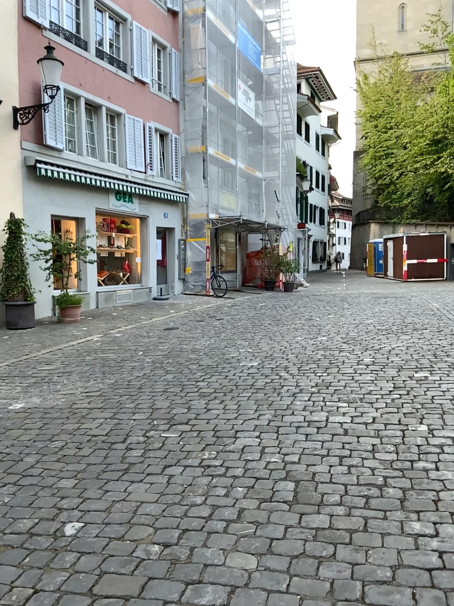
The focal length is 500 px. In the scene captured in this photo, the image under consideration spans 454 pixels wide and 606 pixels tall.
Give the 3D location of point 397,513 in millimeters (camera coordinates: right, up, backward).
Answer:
(840, -1053, -2498)

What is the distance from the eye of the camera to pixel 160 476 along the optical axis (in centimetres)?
312

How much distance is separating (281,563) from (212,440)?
4.96ft

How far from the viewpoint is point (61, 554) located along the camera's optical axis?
2379mm

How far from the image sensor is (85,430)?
4062mm

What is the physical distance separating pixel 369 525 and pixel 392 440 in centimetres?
109

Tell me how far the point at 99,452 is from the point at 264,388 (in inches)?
72.0

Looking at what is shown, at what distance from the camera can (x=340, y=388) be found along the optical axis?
4.70 metres

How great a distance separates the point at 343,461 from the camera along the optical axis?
123 inches

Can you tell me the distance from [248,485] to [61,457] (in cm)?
144

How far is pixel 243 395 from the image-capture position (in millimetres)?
4703

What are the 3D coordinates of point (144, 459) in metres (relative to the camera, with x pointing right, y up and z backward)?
(-0.56, -1.06, -3.39)

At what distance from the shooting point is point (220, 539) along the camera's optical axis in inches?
94.0

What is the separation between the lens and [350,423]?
377cm

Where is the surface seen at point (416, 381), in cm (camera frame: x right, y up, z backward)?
(177, -75, -473)

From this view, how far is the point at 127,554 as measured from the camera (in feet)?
7.63
